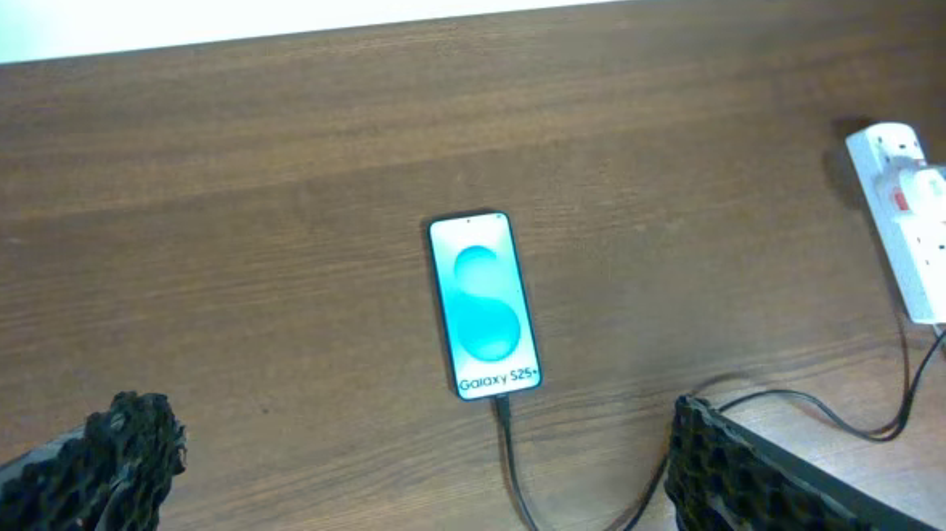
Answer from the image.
how much do we shift the wrist sideways to center the fingers on the phone
Answer: Right 4.7 cm.
How much further along its pointing direction must the tool tip go to reach the level of the phone?
Answer: 30.9 cm.
